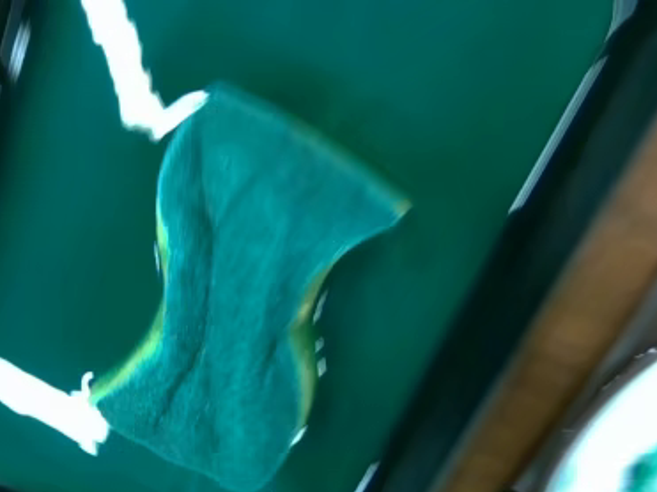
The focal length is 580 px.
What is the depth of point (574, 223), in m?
0.163
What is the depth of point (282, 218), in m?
0.165
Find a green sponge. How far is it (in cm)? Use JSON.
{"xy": [243, 319], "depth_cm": 17.6}
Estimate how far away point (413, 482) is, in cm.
19.6
